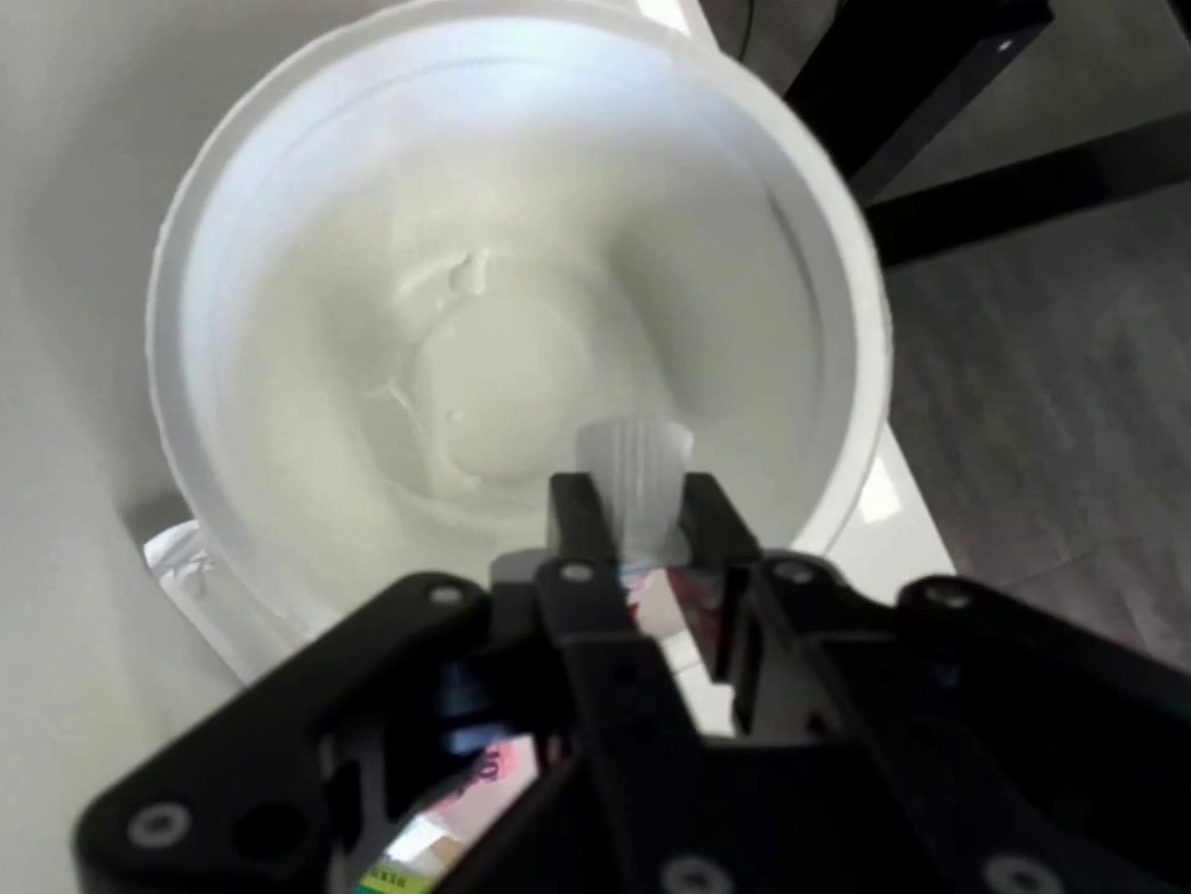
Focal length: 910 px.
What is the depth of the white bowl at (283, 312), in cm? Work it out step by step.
Actual size ≈ 15.9 cm
Opposite edges: (149, 378), (865, 223)
Apparent size = √((865 - 149)² + (378 - 223)²) = 733 px
Depth = focal length · actual size / apparent size = 910 · 15.9 / 733 = 19.7 cm
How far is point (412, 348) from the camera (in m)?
0.244
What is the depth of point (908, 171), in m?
1.256
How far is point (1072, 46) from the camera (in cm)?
130.5
